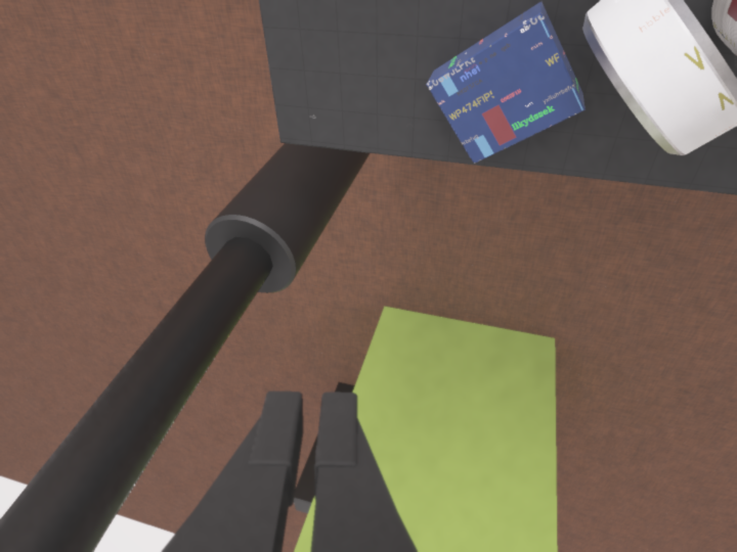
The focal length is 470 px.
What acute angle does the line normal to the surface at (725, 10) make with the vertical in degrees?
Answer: 90
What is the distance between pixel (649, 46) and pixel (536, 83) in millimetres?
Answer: 72
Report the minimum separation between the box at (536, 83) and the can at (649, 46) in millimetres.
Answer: 15
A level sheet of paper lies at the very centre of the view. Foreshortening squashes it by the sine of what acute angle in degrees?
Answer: 46
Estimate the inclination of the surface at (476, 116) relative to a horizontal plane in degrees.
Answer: 0
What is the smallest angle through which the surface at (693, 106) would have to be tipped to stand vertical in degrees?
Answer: 79
